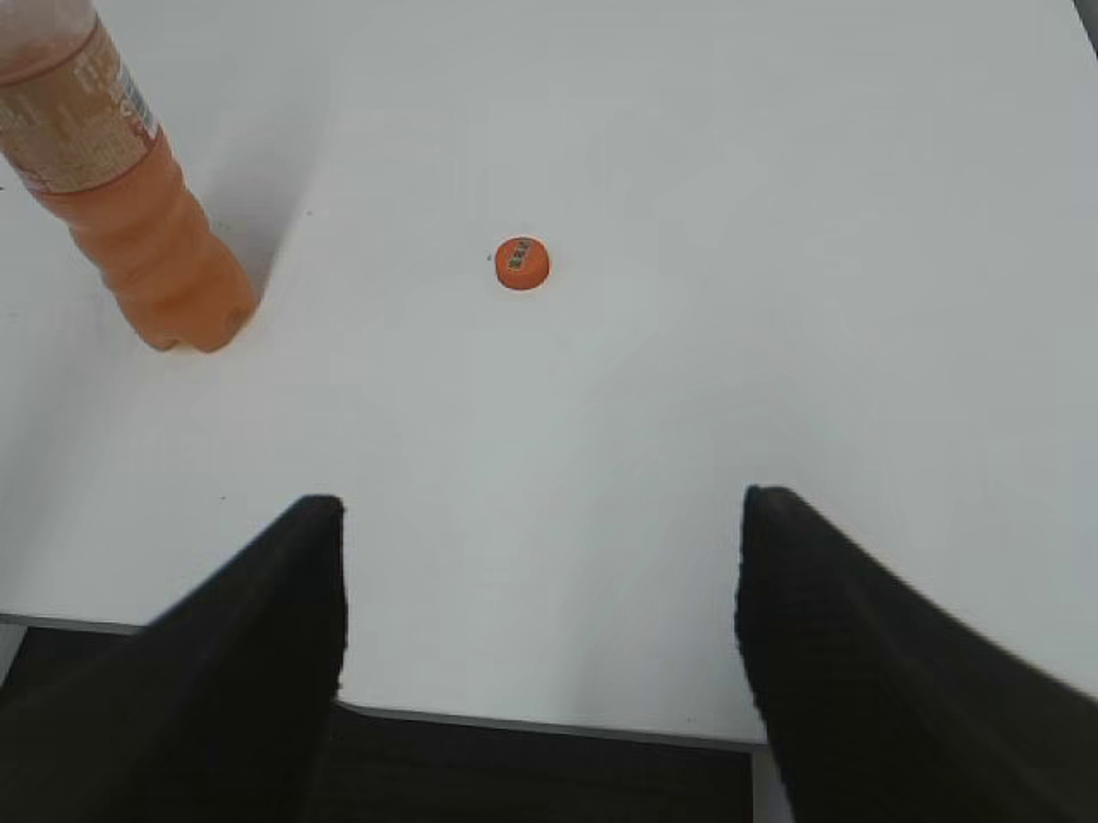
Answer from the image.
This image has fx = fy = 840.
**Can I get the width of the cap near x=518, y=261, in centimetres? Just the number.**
2.9

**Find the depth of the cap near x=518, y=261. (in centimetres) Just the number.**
44.5

